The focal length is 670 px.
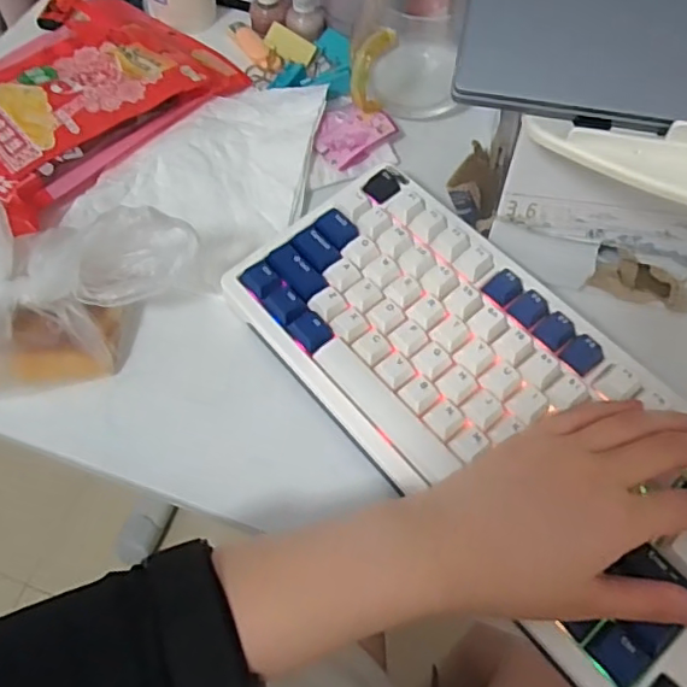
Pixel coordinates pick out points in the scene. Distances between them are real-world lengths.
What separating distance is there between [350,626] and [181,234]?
0.700ft

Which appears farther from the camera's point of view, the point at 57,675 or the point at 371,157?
the point at 371,157

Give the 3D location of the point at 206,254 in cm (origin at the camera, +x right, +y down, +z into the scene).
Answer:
(-8.9, -5.8, 43.2)

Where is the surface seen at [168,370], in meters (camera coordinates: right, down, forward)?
(-0.104, 0.015, 0.400)

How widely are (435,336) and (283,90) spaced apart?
255 mm

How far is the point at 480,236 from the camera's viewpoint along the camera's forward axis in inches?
16.23

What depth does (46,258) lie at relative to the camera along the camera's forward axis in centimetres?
36.7

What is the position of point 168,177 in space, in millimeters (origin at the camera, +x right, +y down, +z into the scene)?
(-125, -118, 468)

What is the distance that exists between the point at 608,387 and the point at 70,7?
0.534m

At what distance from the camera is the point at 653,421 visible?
1.060 feet

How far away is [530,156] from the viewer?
34.2cm

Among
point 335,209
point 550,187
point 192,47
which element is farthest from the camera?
point 192,47

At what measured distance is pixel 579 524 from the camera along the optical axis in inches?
11.46

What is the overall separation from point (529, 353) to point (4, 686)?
275 millimetres

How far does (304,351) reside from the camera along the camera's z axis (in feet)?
1.255

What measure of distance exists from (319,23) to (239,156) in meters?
0.151

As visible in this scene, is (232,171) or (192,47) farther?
(192,47)

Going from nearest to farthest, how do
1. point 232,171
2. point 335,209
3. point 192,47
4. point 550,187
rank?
point 550,187 → point 335,209 → point 232,171 → point 192,47

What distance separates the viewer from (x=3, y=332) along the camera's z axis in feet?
1.211

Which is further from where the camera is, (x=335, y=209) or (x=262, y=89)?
(x=262, y=89)

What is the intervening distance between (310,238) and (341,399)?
10.5cm

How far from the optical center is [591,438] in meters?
0.313

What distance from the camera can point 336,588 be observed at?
0.276 meters
